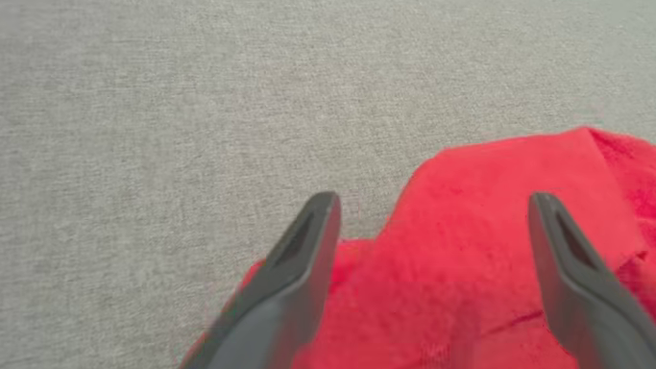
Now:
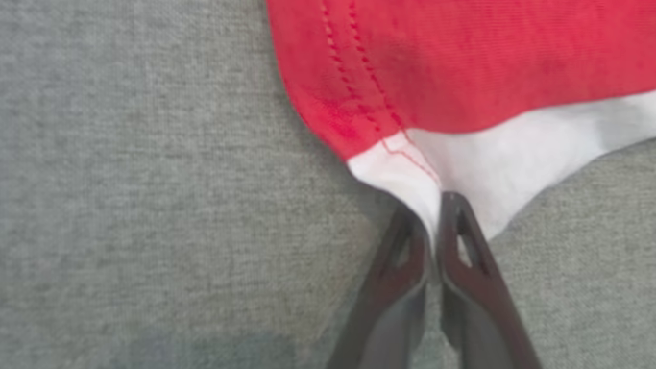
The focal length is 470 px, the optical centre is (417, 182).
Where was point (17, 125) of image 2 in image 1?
out of view
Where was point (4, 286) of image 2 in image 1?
out of view
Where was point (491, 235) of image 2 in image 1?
out of view
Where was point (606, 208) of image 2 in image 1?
out of view
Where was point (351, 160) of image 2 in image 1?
out of view
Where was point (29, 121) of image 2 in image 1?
out of view
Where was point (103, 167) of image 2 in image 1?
out of view
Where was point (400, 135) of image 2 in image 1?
out of view
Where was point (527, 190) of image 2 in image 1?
out of view
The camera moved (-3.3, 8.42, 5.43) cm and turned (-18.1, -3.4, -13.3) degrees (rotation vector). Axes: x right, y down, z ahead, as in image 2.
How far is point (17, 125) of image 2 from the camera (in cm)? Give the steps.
Same point in image 1: out of view, so can't triangulate
Estimated depth ≈ 8.2 cm
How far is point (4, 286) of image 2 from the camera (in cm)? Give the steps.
Same point in image 1: out of view, so can't triangulate
Estimated depth ≈ 7.9 cm
